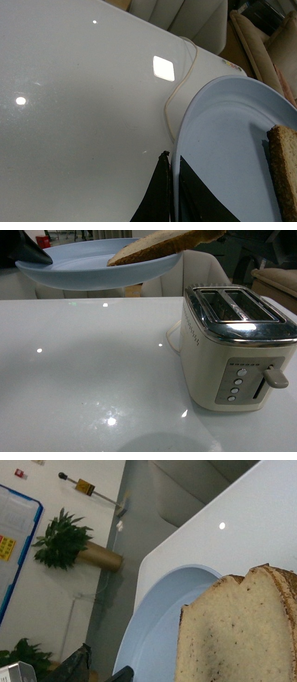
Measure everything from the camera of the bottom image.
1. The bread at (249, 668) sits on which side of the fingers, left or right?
Right.
